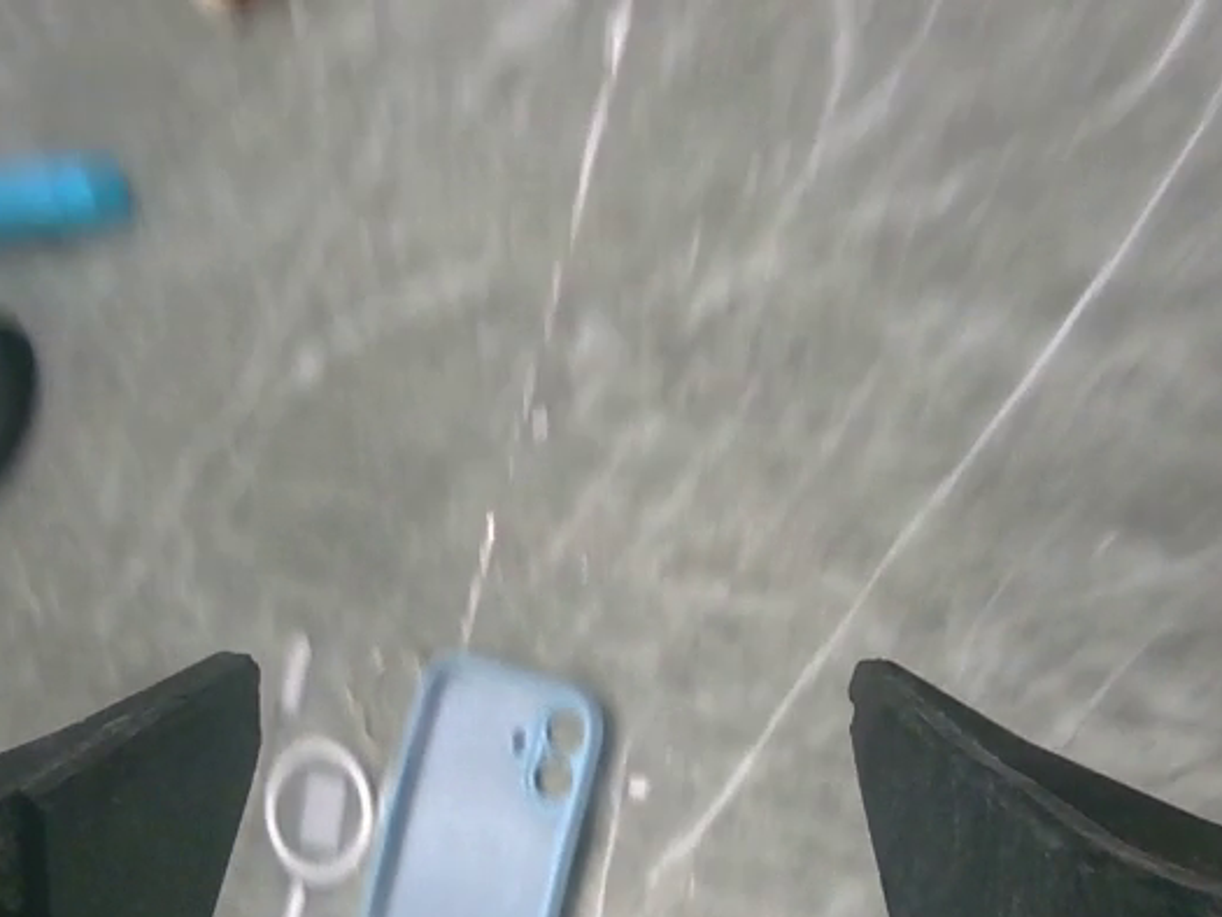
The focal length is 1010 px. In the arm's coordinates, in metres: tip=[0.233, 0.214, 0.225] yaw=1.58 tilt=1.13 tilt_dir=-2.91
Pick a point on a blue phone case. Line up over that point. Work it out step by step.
Blue phone case: at (478, 836)
Going straight down, the gripper lands at: (839, 728)
Offset right in the image ≈ -0.136 m
Offset up in the image ≈ -0.038 m
Image right, in the arm's axes = (cos(yaw), sin(yaw)) = (cos(1.58), sin(1.58)) = (-0.009, 1.000)
Image up, in the arm's axes = (-sin(yaw), cos(yaw)) = (-1.000, -0.009)
Move = offset right × image right + offset up × image up = -0.136 × (-0.009, 1.000) + (-0.038) × (-1.000, -0.009) = (0.039, -0.136) m
Target = tip + move = (0.233, 0.214) + (0.039, -0.136) = (0.272, 0.078) m
Distance to move = √(0.039² + (-0.136)²) = 0.141 m
Lined up before the move (within 0.02 m)? 0.141 ≥ 0.02, so no
